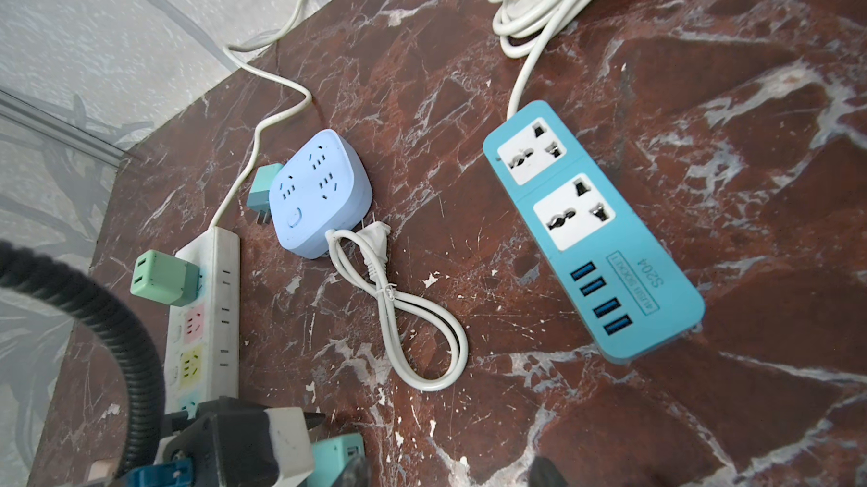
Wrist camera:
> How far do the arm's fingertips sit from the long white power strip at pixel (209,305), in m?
About 0.339 metres.
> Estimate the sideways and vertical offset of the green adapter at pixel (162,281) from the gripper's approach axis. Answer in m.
0.272 metres to the left / 0.051 metres down.
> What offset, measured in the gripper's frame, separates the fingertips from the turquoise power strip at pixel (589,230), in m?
0.082 metres to the right / 0.032 metres up / 0.111 metres forward.
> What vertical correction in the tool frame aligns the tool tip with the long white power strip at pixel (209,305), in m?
0.078 metres down.
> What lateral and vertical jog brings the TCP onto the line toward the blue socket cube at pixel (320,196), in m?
0.108 metres to the left / 0.023 metres up.
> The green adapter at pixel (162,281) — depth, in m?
About 0.318 metres.
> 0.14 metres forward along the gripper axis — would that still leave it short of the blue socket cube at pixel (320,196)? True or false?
True.
